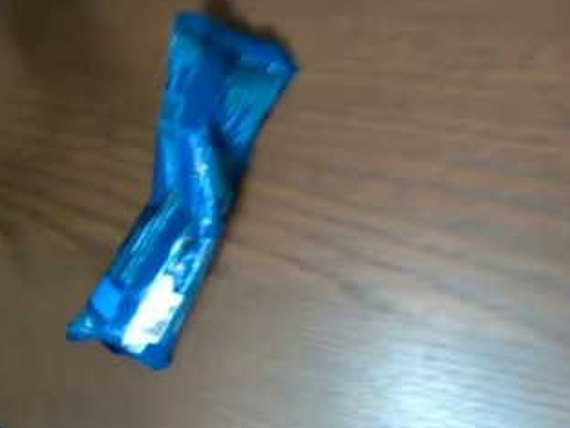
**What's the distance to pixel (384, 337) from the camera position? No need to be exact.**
280 mm

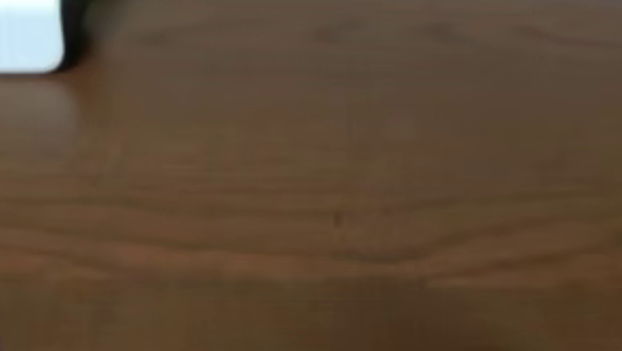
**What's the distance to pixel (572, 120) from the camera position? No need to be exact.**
442 mm

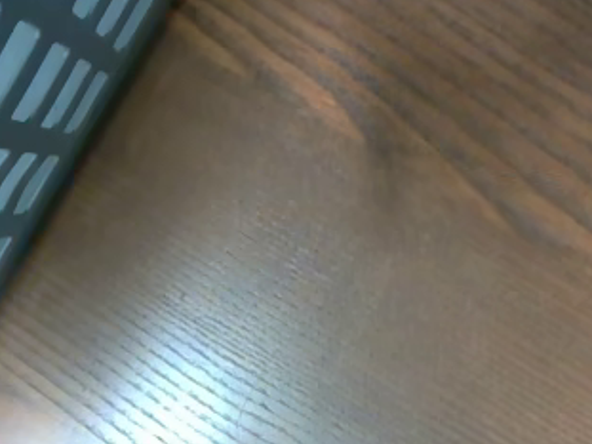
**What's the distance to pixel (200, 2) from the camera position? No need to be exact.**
288 mm

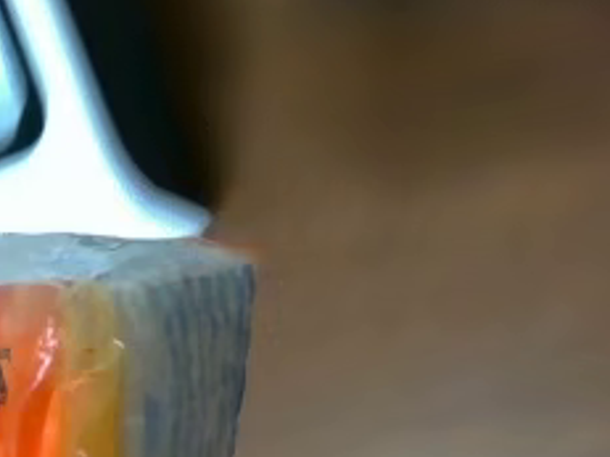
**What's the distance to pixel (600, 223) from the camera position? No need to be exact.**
220 mm

